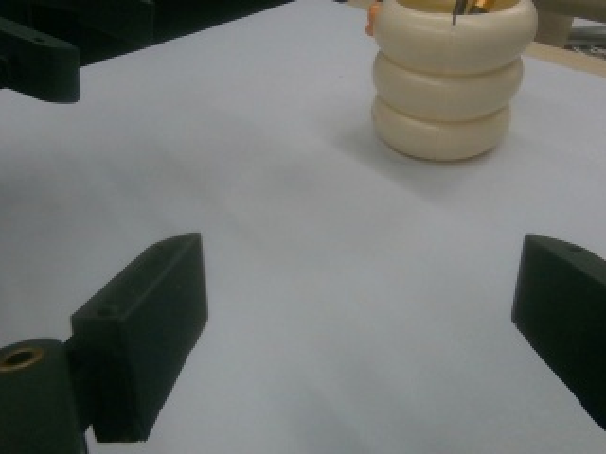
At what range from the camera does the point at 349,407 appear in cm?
17.7

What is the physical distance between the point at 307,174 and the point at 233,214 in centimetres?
6.3

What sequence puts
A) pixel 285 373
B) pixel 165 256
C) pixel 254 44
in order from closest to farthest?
pixel 165 256, pixel 285 373, pixel 254 44

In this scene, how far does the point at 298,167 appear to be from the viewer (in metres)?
0.307

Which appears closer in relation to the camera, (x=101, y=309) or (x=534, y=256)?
(x=101, y=309)

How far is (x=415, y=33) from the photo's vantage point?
24.2 centimetres

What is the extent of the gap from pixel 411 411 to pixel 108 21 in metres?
0.245

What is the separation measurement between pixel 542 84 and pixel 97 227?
1.281ft

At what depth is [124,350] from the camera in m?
0.066

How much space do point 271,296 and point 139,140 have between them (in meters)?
0.206

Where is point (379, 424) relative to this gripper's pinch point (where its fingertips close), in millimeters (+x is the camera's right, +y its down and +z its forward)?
(18, 77, 59)

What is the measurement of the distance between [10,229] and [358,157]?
9.63 inches

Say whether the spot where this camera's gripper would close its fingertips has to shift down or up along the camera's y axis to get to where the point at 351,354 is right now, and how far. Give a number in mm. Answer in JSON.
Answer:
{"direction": "down", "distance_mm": 54}

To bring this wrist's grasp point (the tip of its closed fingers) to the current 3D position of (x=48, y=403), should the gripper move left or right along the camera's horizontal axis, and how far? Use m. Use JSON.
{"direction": "left", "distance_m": 0.046}

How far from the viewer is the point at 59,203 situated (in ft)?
0.976

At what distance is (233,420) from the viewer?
17.8cm

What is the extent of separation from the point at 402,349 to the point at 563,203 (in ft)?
0.500

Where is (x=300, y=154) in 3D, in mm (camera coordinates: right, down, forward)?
(-2, -56, 319)

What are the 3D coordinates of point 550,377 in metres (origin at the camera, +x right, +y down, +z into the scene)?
(0.110, 0.067, 0.177)

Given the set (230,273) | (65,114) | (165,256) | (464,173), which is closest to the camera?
(165,256)

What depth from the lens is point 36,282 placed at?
0.804ft

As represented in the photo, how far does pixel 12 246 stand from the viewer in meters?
0.270

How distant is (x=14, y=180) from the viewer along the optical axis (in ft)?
1.055

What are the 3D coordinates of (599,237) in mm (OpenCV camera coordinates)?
(173, 6, 232)

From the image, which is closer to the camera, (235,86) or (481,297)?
(481,297)

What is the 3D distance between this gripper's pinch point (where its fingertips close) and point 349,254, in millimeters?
129
